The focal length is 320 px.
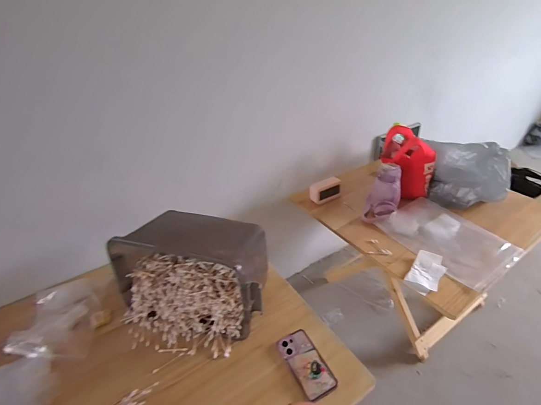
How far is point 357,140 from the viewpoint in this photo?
1.55 meters

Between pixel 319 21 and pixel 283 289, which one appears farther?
pixel 319 21

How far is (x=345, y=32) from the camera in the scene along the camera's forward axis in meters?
1.27

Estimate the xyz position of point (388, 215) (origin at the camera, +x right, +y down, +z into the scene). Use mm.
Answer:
(447, 50, 1150)

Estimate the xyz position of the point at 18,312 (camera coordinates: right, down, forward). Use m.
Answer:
(-0.683, 0.302, 0.944)

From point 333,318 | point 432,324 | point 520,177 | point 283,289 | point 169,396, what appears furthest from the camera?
point 520,177

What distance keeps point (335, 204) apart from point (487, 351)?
878 millimetres

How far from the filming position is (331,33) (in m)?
1.21

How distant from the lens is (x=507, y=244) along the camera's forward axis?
39.06 inches

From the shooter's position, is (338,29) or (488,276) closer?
(488,276)

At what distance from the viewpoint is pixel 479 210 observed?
1201mm

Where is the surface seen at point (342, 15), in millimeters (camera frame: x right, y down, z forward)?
(289, -745, 1234)

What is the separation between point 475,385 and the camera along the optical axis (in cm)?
109.4

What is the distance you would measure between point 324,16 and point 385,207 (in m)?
0.75

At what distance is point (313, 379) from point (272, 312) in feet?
0.69

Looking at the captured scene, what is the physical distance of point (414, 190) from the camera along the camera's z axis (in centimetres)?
125.2

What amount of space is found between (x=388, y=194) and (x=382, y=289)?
0.55 m

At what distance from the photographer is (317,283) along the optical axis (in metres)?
1.64

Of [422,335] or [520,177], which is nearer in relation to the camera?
[422,335]

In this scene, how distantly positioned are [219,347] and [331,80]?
42.36 inches

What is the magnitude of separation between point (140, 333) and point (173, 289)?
135 millimetres

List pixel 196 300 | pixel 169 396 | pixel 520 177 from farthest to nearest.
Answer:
1. pixel 520 177
2. pixel 196 300
3. pixel 169 396

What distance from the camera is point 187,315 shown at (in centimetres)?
83.5
